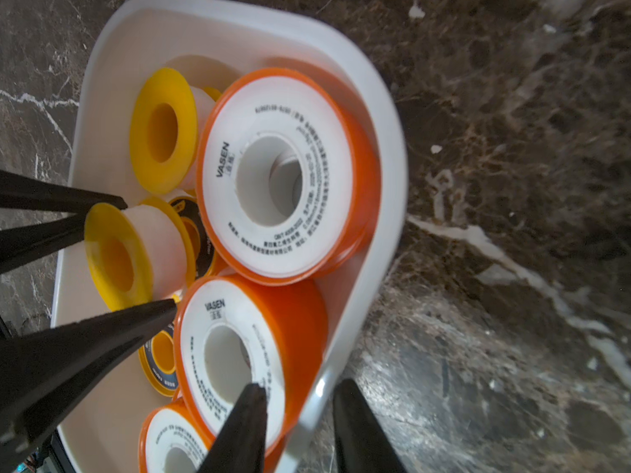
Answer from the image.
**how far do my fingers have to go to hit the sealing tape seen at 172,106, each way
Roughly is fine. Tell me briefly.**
You'd move 62 millimetres left, 78 millimetres up and 83 millimetres forward.

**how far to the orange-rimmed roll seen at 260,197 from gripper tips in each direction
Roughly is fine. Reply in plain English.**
17 millimetres left, 49 millimetres up and 45 millimetres forward to reach the orange-rimmed roll seen at 260,197.

